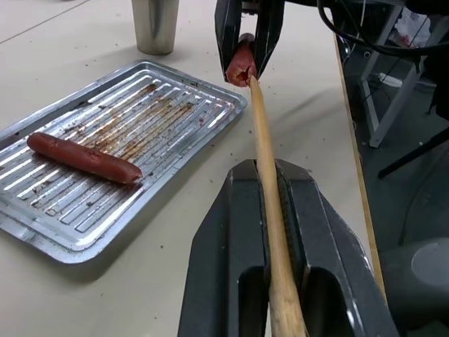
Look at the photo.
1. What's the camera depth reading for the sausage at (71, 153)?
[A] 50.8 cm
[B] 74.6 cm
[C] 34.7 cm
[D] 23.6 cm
D
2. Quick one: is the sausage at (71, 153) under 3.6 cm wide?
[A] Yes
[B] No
A
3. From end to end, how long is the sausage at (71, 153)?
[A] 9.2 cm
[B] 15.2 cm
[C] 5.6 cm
A
